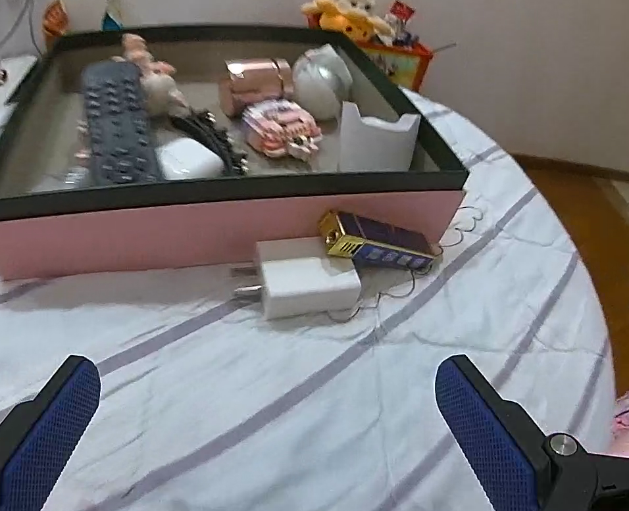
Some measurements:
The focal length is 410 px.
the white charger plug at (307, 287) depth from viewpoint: 0.205 meters
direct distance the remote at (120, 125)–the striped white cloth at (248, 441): 0.201 meters
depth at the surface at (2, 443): 0.058 meters
